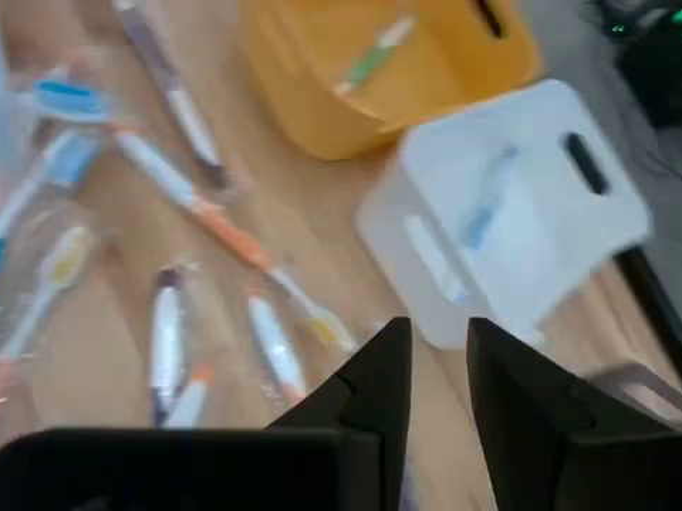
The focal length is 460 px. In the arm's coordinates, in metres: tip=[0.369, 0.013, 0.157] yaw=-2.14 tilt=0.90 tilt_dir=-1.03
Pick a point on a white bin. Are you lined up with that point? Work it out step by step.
White bin: at (489, 226)
Where the gripper would land if lowered straight down: (263, 406)
Error right in the image ≈ 0.161 m
Error up in the image ≈ 0.145 m
Image right, in the arm's axes = (cos(yaw), sin(yaw)) = (cos(-2.14), sin(-2.14)) = (-0.539, -0.842)
Image up, in the arm's axes = (-sin(yaw), cos(yaw)) = (0.842, -0.539)
Move = error right × image right + error up × image up = 0.161 × (-0.539, -0.842) + 0.145 × (0.842, -0.539) = (0.035, -0.214) m
New position = tip + move = (0.369, 0.013) + (0.035, -0.214) = (0.404, -0.201) m
Length of the move = √(0.035² + (-0.214)²) = 0.217 m
Lined up (within 0.02 m)? 0.217 ≥ 0.02, so no
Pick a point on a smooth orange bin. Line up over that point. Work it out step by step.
Smooth orange bin: at (463, 58)
Where the gripper would land if lowered straight down: (263, 406)
Error right in the image ≈ 0.129 m
Error up in the image ≈ 0.288 m
Image right, in the arm's axes = (cos(yaw), sin(yaw)) = (cos(-2.14), sin(-2.14)) = (-0.539, -0.842)
Image up, in the arm's axes = (-sin(yaw), cos(yaw)) = (0.842, -0.539)
Move = error right × image right + error up × image up = 0.129 × (-0.539, -0.842) + 0.288 × (0.842, -0.539) = (0.173, -0.264) m
New position = tip + move = (0.369, 0.013) + (0.173, -0.264) = (0.542, -0.251) m
Length of the move = √(0.173² + (-0.264)²) = 0.316 m
Lined up already (within 0.02 m)? 0.316 ≥ 0.02, so no
